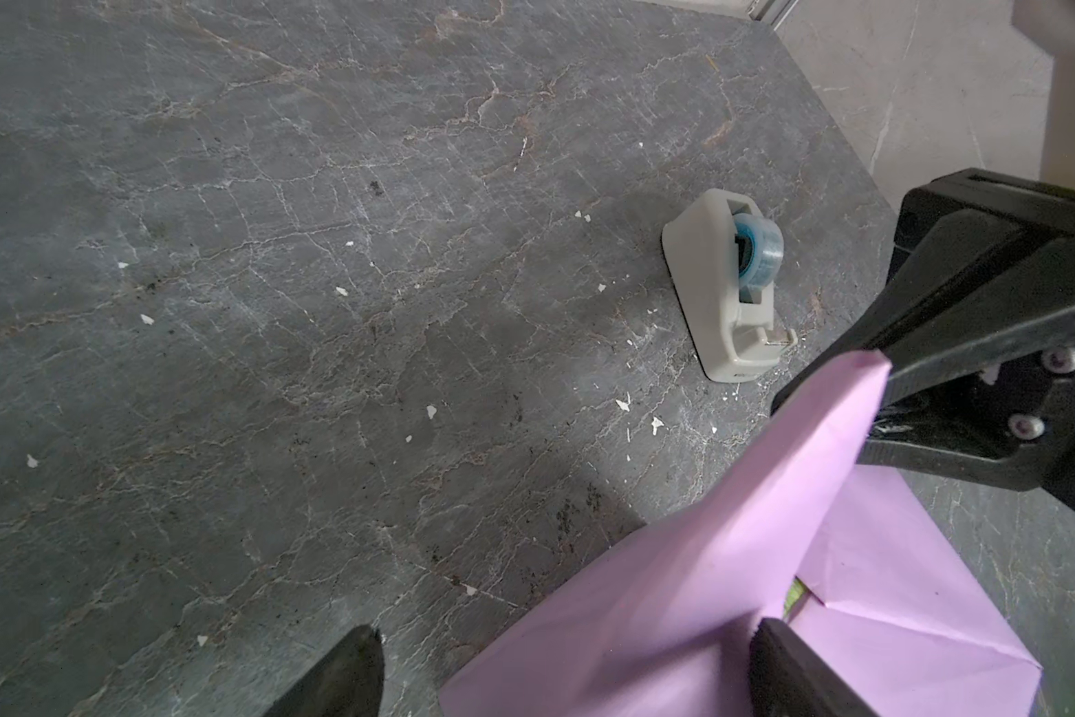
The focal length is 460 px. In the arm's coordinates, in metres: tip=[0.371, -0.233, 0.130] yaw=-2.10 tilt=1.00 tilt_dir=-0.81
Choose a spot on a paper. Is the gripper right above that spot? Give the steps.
Paper: pixel (694, 680)
Going straight down, the gripper lands at: (447, 652)
Gap right in the picture ≈ 0.018 m
Gap up in the picture ≈ -0.003 m
Picture right, in the arm's axes = (cos(yaw), sin(yaw)) = (cos(-2.10), sin(-2.10)) = (-0.505, -0.863)
Picture up, in the arm's axes = (-sin(yaw), cos(yaw)) = (0.863, -0.505)
Move = gap right · picture right + gap up · picture up = 0.018 · (-0.505, -0.863) + (-0.003) · (0.863, -0.505) = (-0.012, -0.014) m
Target = tip + move = (0.371, -0.233) + (-0.012, -0.014) = (0.359, -0.247) m
Distance to move = √((-0.012)² + (-0.014)²) = 0.018 m
Lined up (within 0.02 m)? 0.018 < 0.02, so yes
